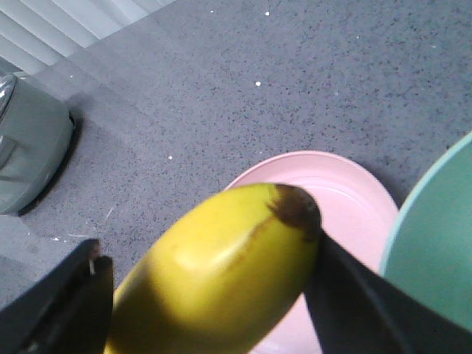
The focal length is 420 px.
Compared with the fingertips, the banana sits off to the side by 4 millimeters to the right.
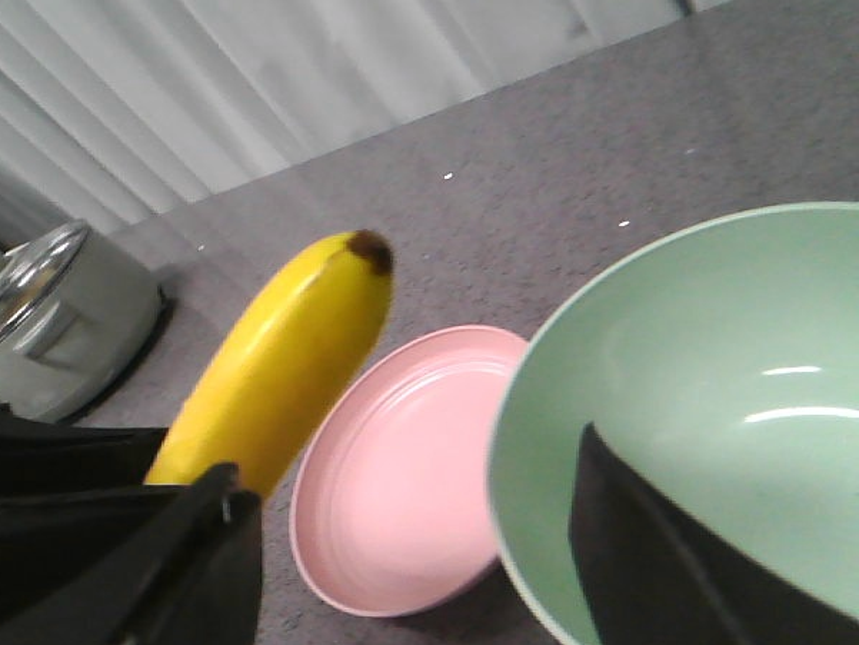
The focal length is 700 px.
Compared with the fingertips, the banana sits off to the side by 32 millimeters to the left.
